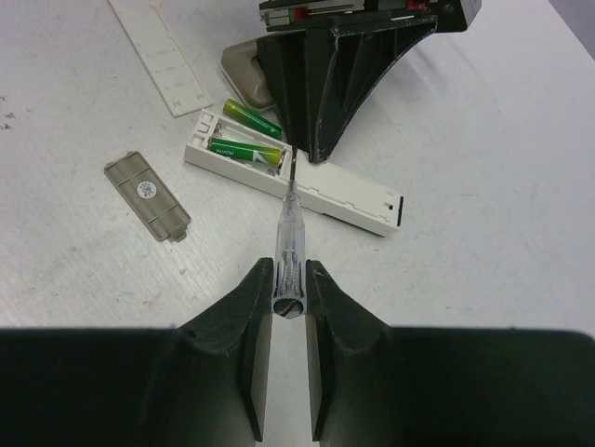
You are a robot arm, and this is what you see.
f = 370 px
* **the spot at pixel (382, 248) vs the spot at pixel (78, 252) farther:** the spot at pixel (382, 248)
* **distance camera to the spot at pixel (125, 174):** 21.9cm
* **larger camera distance the spot at pixel (343, 29) or the spot at pixel (335, 293):** the spot at pixel (343, 29)
* **the spot at pixel (299, 169) camera distance:** 23.8cm
